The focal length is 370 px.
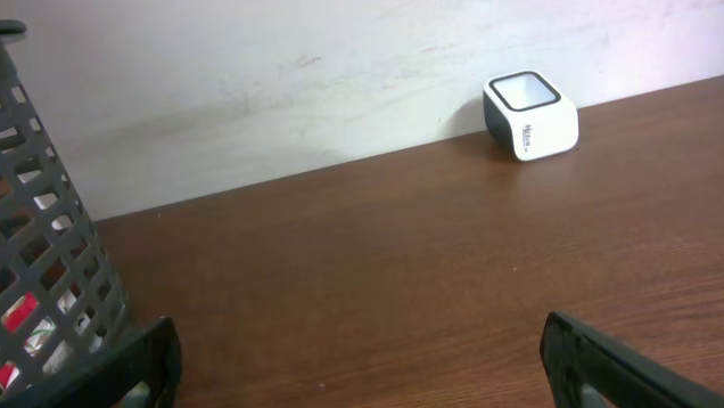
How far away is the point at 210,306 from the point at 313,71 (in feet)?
1.228

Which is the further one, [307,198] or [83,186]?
[83,186]

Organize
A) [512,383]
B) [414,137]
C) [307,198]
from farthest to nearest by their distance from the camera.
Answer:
[414,137], [307,198], [512,383]

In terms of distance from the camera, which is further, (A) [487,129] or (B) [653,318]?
(A) [487,129]

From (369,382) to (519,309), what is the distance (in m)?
0.136

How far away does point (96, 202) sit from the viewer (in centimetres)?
66.2

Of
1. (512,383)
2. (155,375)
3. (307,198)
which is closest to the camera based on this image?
(155,375)

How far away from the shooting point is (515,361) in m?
0.265

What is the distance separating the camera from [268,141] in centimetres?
62.5

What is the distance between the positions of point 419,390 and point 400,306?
8.3 cm

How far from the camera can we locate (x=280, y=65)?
569 mm

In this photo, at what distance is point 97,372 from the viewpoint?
0.072 m

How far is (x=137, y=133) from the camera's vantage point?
1.994ft

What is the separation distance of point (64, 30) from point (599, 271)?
29.09 inches

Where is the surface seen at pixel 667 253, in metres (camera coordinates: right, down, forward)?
(0.269, 0.043, 0.319)

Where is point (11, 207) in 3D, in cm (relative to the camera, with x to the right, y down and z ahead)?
(-23.1, 0.3, 24.3)

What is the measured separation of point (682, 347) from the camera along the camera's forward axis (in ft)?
0.811

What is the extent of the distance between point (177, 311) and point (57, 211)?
16.3 cm

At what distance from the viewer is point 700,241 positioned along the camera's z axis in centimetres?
32.3

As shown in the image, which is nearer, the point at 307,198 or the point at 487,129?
the point at 307,198

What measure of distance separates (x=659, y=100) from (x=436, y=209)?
441 millimetres

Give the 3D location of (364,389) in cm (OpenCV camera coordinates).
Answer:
(0.2, 13.7, 27.3)

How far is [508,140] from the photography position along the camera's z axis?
51.7 cm
